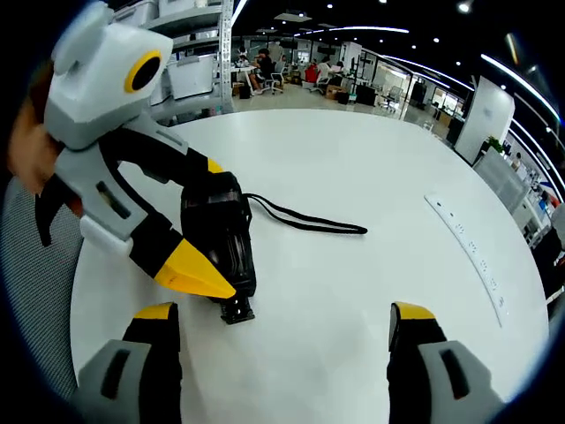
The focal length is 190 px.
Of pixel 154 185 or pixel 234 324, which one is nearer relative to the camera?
pixel 234 324

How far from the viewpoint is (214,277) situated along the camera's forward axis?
98 mm

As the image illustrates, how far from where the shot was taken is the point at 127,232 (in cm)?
6.5

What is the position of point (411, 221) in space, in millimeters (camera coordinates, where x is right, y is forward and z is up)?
(182, 226, -4)

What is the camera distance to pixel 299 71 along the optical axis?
427.7 cm

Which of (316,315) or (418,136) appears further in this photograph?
(418,136)

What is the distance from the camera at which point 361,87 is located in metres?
3.472

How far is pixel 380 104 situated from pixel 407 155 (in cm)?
493.2

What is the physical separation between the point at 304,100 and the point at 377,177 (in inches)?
156.33

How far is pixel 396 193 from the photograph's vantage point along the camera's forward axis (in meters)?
0.265

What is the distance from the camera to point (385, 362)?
0.359 ft

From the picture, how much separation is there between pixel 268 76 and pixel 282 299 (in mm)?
4792

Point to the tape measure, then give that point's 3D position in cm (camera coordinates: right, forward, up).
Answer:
(219, 221), at (-4.1, 11.2, -0.2)

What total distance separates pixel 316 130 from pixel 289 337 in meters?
0.415

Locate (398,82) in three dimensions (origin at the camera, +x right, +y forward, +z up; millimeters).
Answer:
(3229, 3526, 3876)

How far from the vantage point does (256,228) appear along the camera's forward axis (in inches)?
7.88

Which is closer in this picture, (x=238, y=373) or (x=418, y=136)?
(x=238, y=373)

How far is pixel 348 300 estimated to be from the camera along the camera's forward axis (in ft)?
0.498
